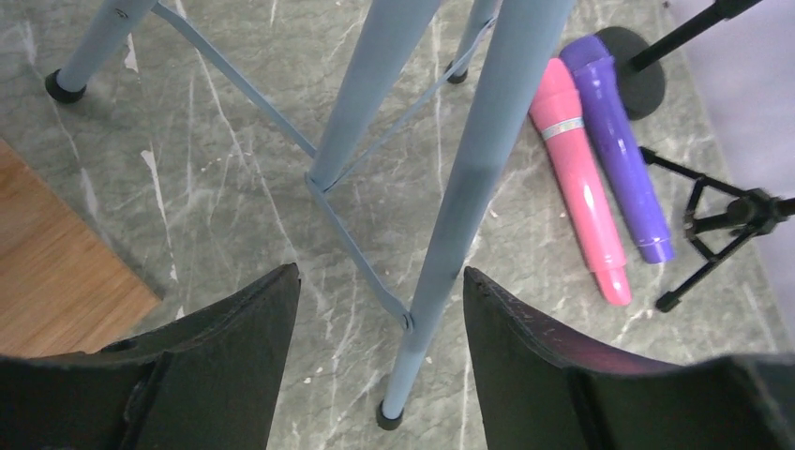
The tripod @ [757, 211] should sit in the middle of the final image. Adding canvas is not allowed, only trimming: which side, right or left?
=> left
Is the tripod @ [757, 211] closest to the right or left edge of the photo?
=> right
